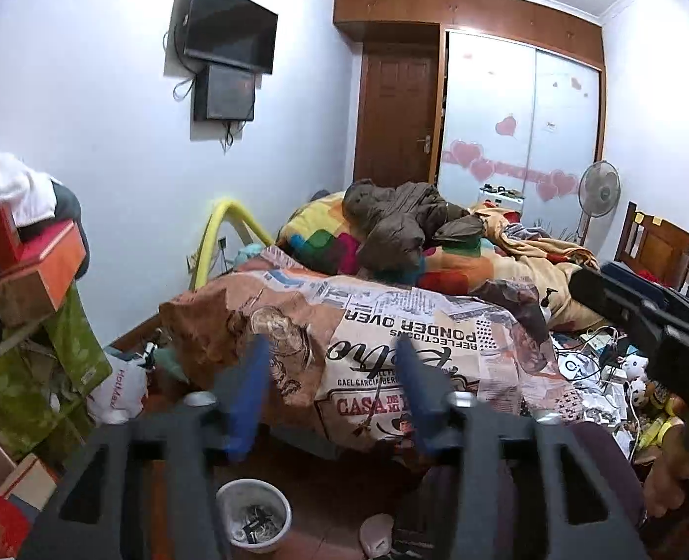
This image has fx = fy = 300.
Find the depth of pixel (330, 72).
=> Approximately 231.4 cm
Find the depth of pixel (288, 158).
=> Approximately 208.8 cm
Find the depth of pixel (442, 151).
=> Approximately 229.6 cm
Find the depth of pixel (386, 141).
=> Approximately 300.3 cm
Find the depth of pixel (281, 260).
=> Approximately 106.9 cm
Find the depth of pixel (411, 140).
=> Approximately 289.5 cm
